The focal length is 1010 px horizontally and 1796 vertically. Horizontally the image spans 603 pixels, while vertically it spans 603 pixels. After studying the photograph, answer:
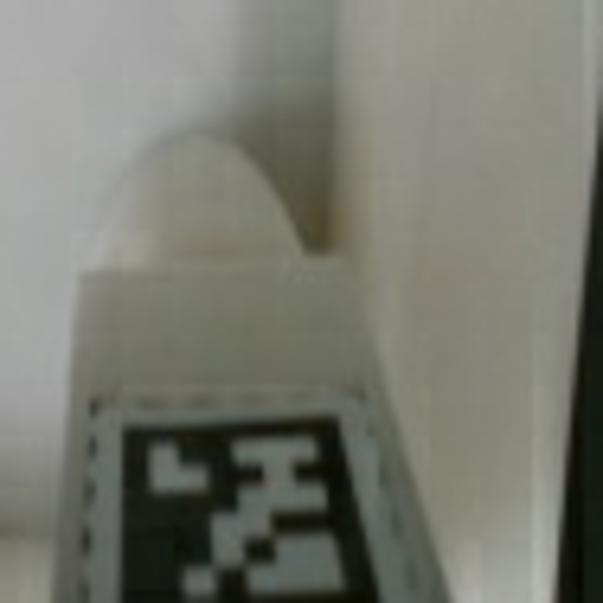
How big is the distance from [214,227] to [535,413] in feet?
0.14

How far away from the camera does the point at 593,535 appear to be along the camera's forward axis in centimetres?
16.8

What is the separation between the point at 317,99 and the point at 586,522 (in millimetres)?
60

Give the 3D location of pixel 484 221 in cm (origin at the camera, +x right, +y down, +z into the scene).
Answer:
(2.2, -0.5, 12.8)

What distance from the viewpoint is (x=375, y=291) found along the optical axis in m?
0.13

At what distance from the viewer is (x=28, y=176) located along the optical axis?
0.466 feet

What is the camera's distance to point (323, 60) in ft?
0.48

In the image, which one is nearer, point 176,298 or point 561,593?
point 176,298

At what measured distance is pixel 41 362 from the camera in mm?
146

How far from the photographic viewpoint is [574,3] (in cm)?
12.6

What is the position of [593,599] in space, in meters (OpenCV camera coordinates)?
(0.047, 0.027, 0.170)

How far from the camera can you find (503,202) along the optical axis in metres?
0.13

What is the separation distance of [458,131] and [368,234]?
0.045 ft

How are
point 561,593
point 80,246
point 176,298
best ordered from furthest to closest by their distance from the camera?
point 561,593 → point 80,246 → point 176,298

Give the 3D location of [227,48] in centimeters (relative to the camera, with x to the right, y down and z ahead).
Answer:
(-1.0, -2.0, 14.4)

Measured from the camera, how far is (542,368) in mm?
132

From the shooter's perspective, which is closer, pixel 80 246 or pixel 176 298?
pixel 176 298

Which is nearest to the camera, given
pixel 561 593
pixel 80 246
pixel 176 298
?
pixel 176 298

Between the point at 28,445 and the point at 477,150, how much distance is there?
2.71 inches

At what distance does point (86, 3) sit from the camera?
14.0 cm

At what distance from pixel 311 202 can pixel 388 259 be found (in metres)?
0.03
